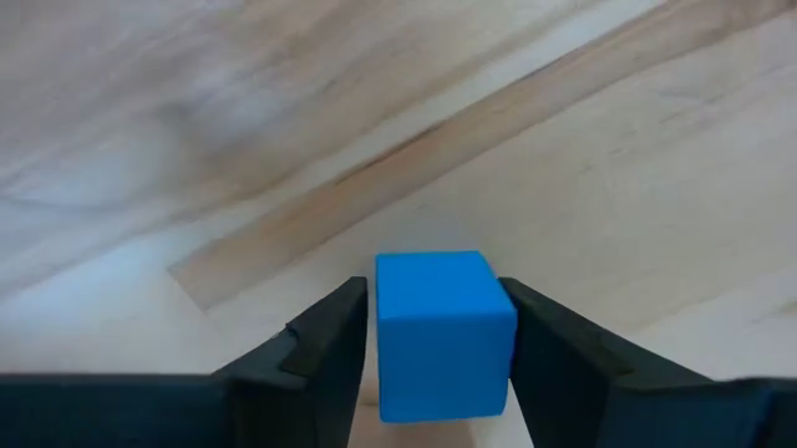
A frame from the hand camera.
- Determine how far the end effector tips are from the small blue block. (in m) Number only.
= 0.022
